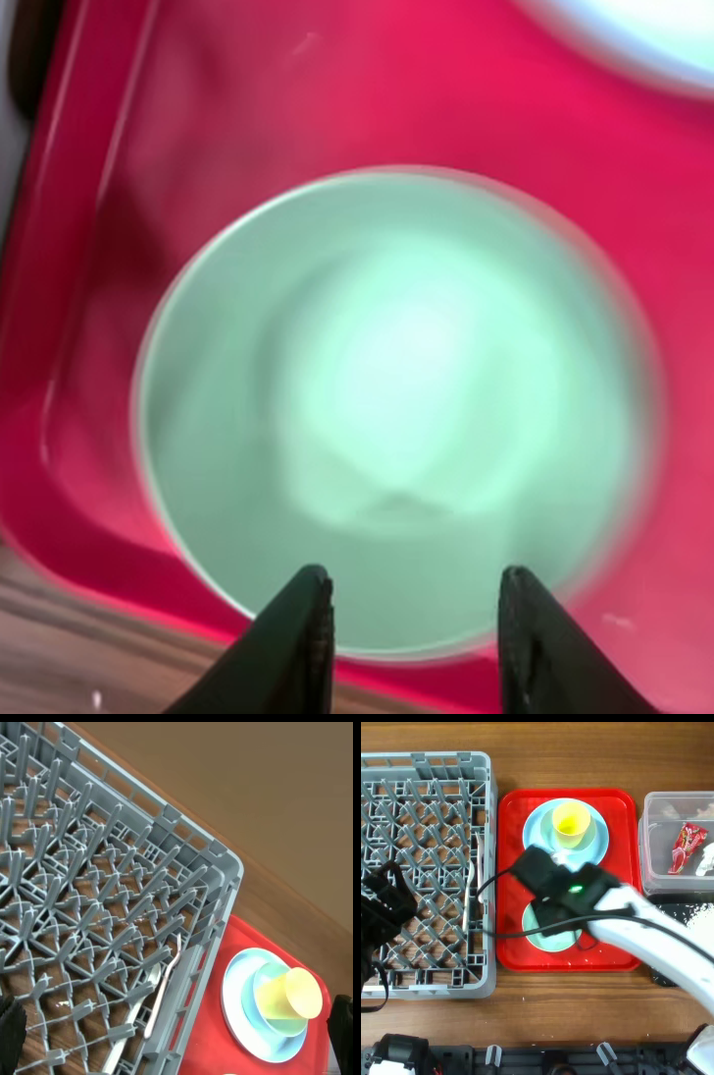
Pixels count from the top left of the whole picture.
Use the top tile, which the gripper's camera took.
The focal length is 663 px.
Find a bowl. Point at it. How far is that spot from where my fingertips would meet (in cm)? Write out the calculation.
Where the fingertips would meet: pixel (413, 595), depth ≈ 9.5 cm
Bowl: pixel (389, 405), depth ≈ 20.9 cm
Forward = object depth - fingertip depth = 20.9 - 9.5 = 11.4 cm
Right of the fingertips ≈ -0.8 cm
Down from the fingertips ≈ -1.8 cm
Straight-line distance = sqrt(forward^2 + right^2 + down^2) = sqrt(11.4^2 + (-0.8)^2 + (-1.8)^2) = 11.6 cm
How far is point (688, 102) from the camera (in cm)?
19.6
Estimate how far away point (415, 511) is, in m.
0.213
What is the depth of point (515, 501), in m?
0.214
